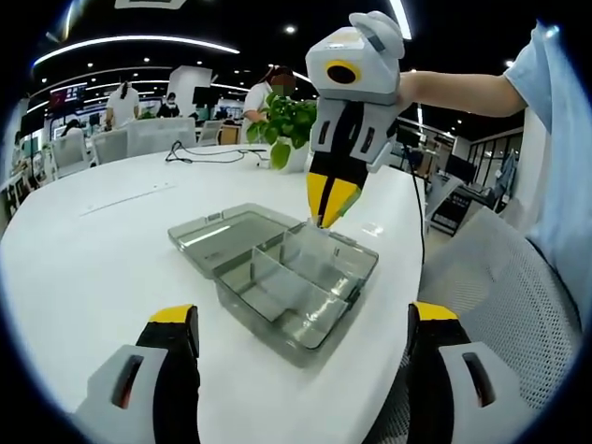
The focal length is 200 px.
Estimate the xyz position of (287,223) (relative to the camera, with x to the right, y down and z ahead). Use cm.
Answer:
(-1.3, 0.3, 30.0)

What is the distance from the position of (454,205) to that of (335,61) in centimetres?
313.4

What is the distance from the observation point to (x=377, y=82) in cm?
11.5

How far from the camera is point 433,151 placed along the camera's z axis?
4.095 metres

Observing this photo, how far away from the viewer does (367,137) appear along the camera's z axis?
0.153m

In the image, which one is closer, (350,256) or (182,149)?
(350,256)

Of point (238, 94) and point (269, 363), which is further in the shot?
point (238, 94)

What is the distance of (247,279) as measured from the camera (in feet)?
0.699

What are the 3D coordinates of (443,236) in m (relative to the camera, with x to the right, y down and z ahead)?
(2.240, 0.217, 2.387)

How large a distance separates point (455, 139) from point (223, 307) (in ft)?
20.860

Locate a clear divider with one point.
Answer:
(315, 248)

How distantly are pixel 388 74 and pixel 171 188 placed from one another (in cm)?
50.8

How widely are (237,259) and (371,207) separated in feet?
1.466

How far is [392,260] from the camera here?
31.0 centimetres

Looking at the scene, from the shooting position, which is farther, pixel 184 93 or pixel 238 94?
pixel 238 94

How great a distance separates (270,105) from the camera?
2.150 feet

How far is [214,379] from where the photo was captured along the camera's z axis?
0.112 metres

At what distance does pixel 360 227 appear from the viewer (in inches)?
15.86
